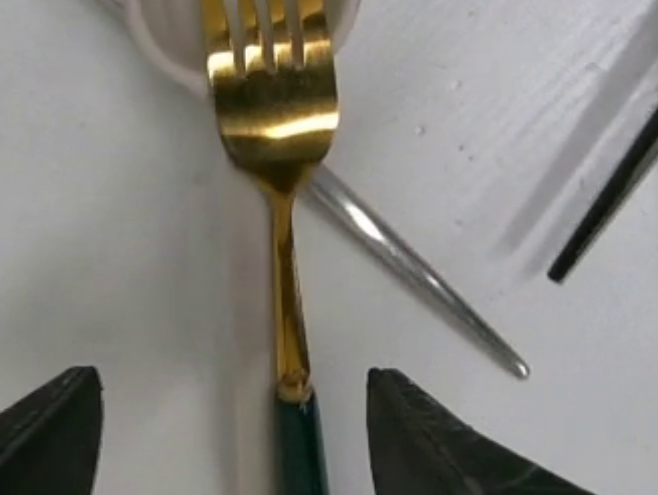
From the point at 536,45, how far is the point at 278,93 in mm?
63

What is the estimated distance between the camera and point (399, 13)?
0.569 feet

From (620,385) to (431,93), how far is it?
9.3 cm

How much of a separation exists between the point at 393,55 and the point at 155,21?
56 millimetres

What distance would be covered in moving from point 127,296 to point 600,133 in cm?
11.7

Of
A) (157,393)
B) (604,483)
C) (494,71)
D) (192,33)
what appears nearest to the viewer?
(192,33)

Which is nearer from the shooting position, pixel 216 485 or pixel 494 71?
pixel 494 71

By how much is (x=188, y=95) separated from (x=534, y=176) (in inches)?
3.21

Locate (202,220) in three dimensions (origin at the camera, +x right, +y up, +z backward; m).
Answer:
(-0.030, 0.006, -0.185)

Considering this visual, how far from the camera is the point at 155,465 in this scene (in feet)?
0.683

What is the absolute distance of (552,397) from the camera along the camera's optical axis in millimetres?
211

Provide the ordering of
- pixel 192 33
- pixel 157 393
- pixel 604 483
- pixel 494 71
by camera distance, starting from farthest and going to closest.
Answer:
pixel 604 483 > pixel 157 393 > pixel 494 71 > pixel 192 33

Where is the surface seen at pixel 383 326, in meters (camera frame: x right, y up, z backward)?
(0.013, -0.020, -0.199)

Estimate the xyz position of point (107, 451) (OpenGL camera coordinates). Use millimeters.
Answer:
(-60, -55, -205)

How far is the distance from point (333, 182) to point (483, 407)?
75mm

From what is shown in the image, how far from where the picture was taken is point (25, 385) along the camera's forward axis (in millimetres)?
196

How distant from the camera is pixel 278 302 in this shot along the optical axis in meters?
0.177

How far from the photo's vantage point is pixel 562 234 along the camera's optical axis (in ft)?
0.638

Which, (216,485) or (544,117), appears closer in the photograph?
(544,117)

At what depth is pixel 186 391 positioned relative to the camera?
20.1cm

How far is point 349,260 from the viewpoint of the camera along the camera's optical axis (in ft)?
0.630

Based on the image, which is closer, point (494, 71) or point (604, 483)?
point (494, 71)

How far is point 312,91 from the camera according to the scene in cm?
15.0
